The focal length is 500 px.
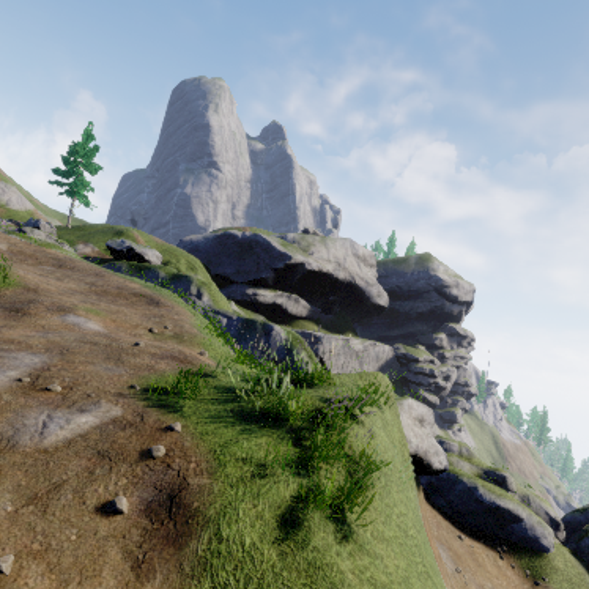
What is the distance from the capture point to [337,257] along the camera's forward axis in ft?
206

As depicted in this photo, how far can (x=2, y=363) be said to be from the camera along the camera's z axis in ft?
31.9

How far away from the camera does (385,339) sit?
74794 mm

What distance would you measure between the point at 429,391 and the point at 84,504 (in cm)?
6860

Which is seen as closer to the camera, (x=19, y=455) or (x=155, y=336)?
(x=19, y=455)

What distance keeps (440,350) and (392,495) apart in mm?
67384

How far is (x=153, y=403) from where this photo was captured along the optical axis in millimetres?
9153

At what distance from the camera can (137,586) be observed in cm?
563

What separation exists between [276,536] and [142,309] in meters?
14.1

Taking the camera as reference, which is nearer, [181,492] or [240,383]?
[181,492]

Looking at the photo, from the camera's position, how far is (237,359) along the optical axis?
17.5 meters

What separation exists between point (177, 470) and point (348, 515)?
2.80 meters

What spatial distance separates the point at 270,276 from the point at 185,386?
46.1 m

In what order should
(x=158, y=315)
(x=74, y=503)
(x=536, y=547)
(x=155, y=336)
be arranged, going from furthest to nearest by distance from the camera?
(x=536, y=547) → (x=158, y=315) → (x=155, y=336) → (x=74, y=503)

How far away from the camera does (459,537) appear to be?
2153cm

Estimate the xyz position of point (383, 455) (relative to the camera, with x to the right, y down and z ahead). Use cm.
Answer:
(200, 361, 1087)

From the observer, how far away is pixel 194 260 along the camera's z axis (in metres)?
53.4

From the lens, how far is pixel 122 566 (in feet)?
19.0

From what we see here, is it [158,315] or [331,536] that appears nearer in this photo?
[331,536]

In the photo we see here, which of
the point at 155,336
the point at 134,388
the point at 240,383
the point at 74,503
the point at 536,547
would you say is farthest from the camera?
the point at 536,547

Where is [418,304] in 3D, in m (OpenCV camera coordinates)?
(18.31, 1.77, 72.59)

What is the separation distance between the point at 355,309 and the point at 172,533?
2410 inches

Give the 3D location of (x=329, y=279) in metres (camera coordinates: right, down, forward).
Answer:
(4.54, -1.58, 61.40)
